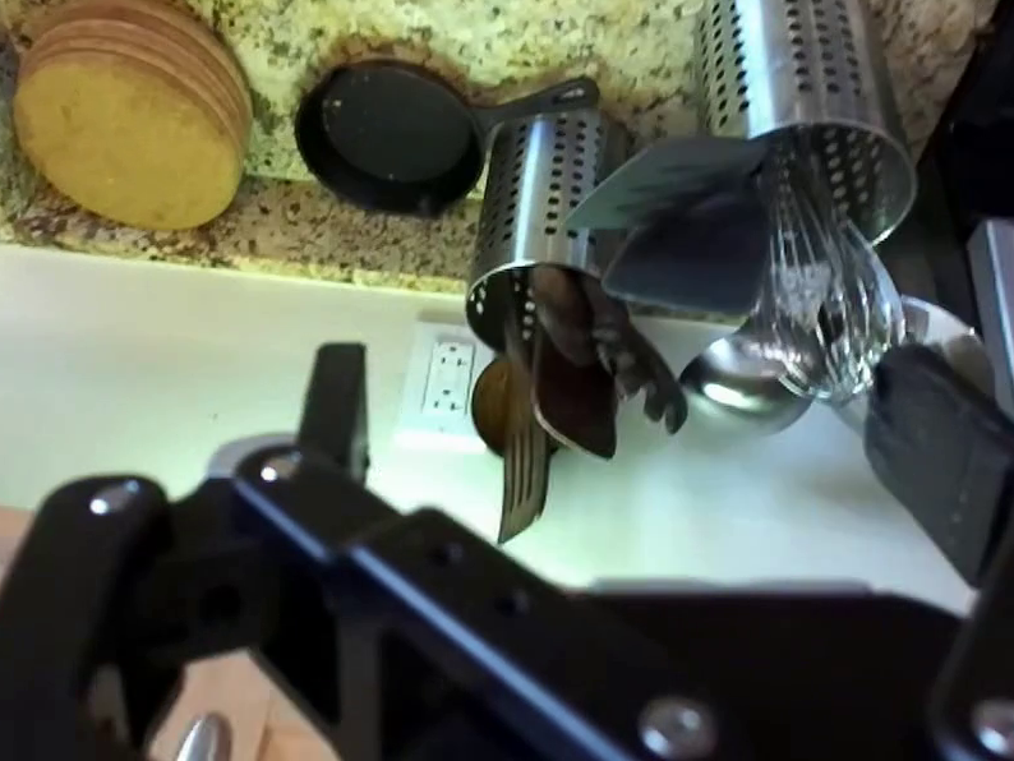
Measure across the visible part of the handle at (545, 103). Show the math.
Real size: about 9.8 cm
Endpoints: (478, 123), (598, 88)
Size in the image = sqrt((598 - 478)^2 + (123 - 88)^2) = 125 px
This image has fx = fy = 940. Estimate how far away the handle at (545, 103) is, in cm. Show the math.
Depth = focal length * real size / size in the image = 940 * 9.8 / 125 = 73.7 cm
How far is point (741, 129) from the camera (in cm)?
53.7
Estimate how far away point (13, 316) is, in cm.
79.0
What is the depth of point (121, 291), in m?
0.807
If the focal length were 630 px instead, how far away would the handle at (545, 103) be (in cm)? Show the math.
Depth = focal length * real size / size in the image = 630 * 9.8 / 125 = 49.4 cm
